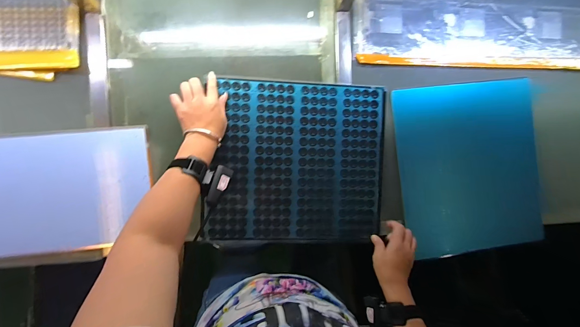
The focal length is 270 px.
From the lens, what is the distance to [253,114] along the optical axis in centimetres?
58.1

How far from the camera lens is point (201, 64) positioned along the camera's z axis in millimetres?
575

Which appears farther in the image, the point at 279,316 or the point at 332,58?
the point at 332,58

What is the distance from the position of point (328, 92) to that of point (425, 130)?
0.590 metres

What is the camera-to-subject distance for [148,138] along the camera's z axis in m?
0.559

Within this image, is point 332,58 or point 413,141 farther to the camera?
point 413,141

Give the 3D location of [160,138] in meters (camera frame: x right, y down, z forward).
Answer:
(-0.278, -0.053, 0.586)

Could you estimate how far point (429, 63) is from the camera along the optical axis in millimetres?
643

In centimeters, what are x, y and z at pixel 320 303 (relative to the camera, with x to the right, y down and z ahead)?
(4.8, 21.9, 42.6)

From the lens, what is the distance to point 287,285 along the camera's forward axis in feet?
1.659

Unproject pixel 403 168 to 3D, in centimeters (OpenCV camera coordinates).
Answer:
(47.9, 2.2, 114.9)

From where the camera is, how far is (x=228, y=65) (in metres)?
0.587

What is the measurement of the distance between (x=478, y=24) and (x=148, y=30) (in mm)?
733

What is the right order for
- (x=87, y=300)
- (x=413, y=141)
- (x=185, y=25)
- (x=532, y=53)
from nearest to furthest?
(x=87, y=300), (x=185, y=25), (x=532, y=53), (x=413, y=141)

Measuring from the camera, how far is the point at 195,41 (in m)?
0.563

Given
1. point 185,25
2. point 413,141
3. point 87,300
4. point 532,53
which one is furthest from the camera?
point 413,141

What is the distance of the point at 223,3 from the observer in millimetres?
613

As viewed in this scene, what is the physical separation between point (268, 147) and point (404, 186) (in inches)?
31.46

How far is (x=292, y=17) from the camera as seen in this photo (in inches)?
23.37

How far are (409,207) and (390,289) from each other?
0.721 m

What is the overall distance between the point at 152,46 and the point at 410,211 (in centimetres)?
109.4

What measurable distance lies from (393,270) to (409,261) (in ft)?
0.170
